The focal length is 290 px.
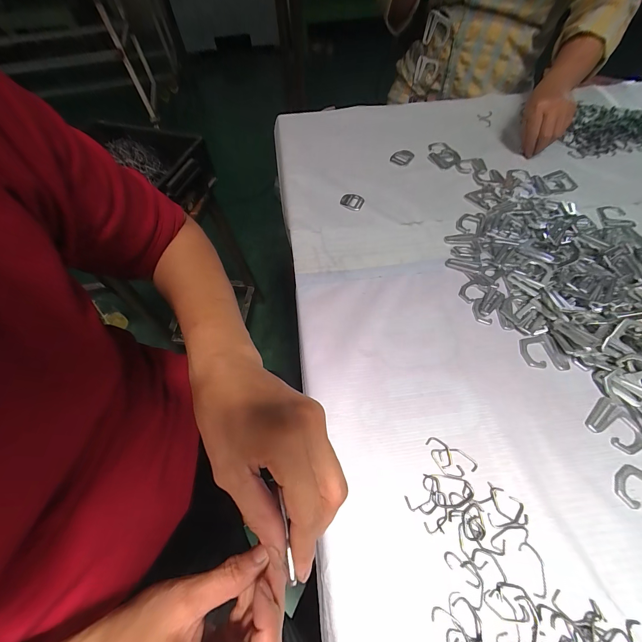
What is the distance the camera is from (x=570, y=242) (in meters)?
0.43

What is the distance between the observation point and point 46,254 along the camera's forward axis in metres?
0.16

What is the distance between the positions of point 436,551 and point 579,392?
24.7 cm

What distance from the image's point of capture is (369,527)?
27.9 cm

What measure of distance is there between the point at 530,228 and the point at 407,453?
0.42m

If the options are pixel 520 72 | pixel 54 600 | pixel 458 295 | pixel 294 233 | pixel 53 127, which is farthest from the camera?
pixel 520 72

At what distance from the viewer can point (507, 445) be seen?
0.31 meters

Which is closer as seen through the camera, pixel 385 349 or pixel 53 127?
pixel 53 127

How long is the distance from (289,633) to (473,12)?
1329 mm

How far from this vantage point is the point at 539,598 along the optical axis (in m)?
0.25

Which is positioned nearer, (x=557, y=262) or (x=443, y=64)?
(x=557, y=262)

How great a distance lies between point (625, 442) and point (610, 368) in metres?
0.08

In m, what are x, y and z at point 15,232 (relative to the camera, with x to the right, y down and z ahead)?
(-0.152, -0.044, 0.144)

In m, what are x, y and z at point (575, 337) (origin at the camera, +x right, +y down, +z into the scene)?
(0.317, 0.020, 0.359)

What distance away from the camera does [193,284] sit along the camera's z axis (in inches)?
9.62

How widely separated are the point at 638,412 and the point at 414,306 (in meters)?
0.27

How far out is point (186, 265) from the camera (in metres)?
0.25

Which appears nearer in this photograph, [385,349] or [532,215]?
[385,349]

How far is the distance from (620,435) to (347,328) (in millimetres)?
322

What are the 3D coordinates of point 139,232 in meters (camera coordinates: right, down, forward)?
(-0.143, -0.070, 0.227)

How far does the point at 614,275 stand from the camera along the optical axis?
38.9 cm

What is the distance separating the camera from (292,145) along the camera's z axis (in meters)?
0.73

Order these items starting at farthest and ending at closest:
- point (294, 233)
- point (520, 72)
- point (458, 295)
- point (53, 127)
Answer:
1. point (520, 72)
2. point (294, 233)
3. point (458, 295)
4. point (53, 127)
